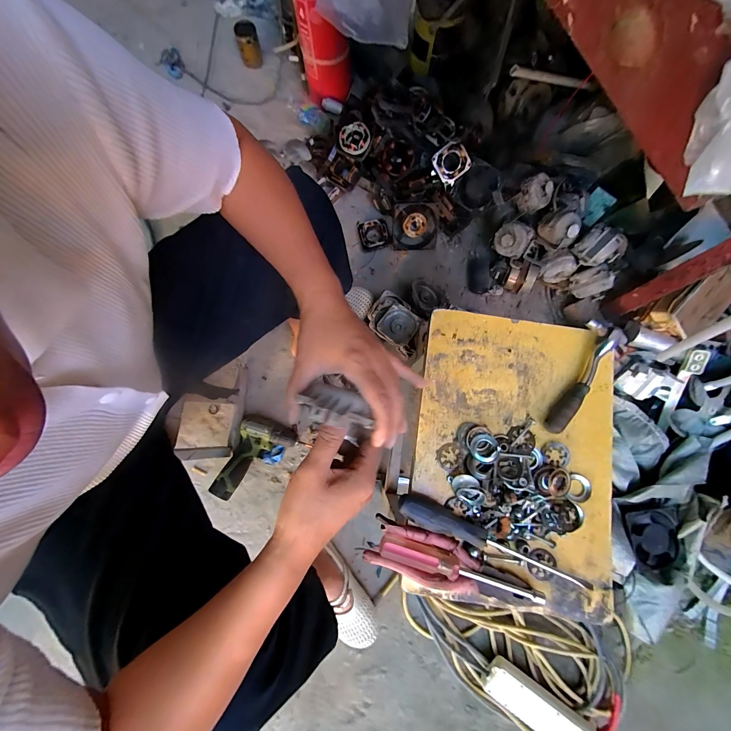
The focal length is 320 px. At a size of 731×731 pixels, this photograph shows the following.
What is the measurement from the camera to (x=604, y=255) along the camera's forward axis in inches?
28.80

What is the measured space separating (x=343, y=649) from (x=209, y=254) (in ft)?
2.824

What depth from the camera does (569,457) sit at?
0.376m

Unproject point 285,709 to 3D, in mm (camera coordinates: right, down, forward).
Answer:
(-178, 765, 702)

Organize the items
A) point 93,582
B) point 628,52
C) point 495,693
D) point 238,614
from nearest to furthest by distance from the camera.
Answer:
point 238,614 → point 628,52 → point 93,582 → point 495,693

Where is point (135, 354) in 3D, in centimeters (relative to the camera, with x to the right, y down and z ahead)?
(-21.5, -1.0, 29.5)

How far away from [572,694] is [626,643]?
17.3 cm

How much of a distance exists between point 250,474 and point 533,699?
2.540 ft

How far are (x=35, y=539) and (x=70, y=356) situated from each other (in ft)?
0.408

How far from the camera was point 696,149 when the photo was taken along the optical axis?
24.8cm

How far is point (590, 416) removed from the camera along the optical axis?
0.387 m

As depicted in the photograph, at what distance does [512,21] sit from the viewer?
33.92 inches

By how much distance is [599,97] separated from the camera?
782 millimetres

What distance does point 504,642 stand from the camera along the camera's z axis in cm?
71.8

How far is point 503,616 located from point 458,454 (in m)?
0.590

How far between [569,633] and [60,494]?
0.974 metres

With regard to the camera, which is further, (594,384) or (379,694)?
(379,694)

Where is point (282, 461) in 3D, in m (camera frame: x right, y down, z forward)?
(-0.209, 0.241, 0.793)

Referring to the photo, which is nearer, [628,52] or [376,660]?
[628,52]

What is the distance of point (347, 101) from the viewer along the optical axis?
92.3 cm

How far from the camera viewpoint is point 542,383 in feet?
1.285

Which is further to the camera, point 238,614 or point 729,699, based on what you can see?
point 729,699

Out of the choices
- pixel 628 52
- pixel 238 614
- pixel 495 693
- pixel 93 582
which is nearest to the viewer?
pixel 238 614
